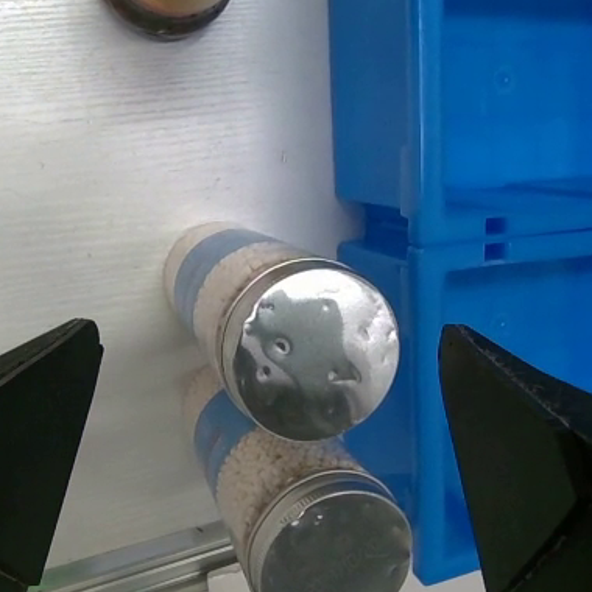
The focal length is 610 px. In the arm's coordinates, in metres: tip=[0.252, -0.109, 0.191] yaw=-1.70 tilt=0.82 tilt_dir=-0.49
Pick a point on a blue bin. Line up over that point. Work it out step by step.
Blue bin: at (525, 31)
Spot straight below the gripper: (174, 271)
Gap right in the image ~ 0.219 m
Gap up in the image ~ 0.129 m
Image right, in the arm's axes = (cos(yaw), sin(yaw)) = (cos(-1.70), sin(-1.70)) = (-0.129, -0.992)
Image up, in the arm's axes = (-sin(yaw), cos(yaw)) = (0.992, -0.129)
Move = gap right * image right + gap up * image up = 0.219 * (-0.129, -0.992) + 0.129 * (0.992, -0.129) = (0.100, -0.234) m
Target = tip + move = (0.252, -0.109) + (0.100, -0.234) = (0.352, -0.343) m
Distance to move = sqrt(0.100**2 + (-0.234)**2) = 0.254 m
Already lined up (within 0.02 m)? 0.254 >= 0.02, so no
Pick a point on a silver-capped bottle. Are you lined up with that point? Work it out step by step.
Silver-capped bottle: at (296, 332)
Spot straight below the gripper: (174, 271)
Gap right in the image ~ 0.021 m
Gap up in the image ~ -0.007 m
Image right, in the arm's axes = (cos(yaw), sin(yaw)) = (cos(-1.70), sin(-1.70)) = (-0.129, -0.992)
Image up, in the arm's axes = (-sin(yaw), cos(yaw)) = (0.992, -0.129)
Move = gap right * image right + gap up * image up = 0.021 * (-0.129, -0.992) + (-0.007) * (0.992, -0.129) = (-0.010, -0.020) m
Target = tip + move = (0.252, -0.109) + (-0.010, -0.020) = (0.242, -0.129) m
Distance to move = sqrt((-0.010)**2 + (-0.020)**2) = 0.022 m
Lined up (within 0.02 m)? 0.022 >= 0.02, so no
